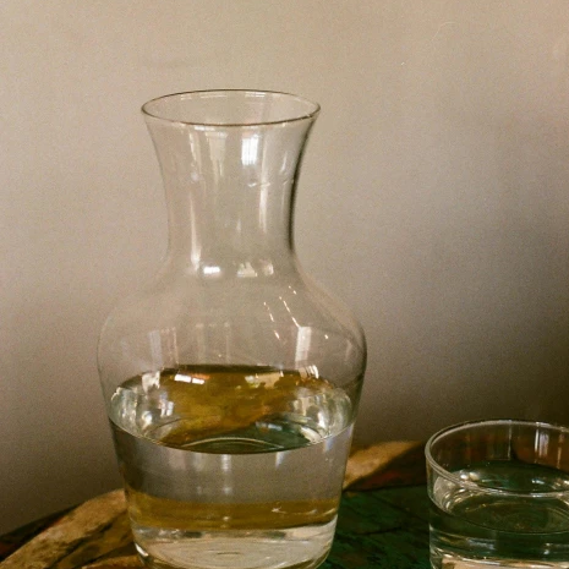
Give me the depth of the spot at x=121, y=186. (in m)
It's about 0.986 m away.
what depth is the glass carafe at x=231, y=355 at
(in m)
It's about 0.780 m away.
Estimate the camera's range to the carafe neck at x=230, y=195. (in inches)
About 30.4 in from the camera.
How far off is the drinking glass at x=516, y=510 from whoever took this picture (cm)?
77.5 cm or so.
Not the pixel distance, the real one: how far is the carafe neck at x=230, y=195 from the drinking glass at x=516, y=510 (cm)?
Approximately 18.6 cm.
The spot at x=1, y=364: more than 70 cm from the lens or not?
yes
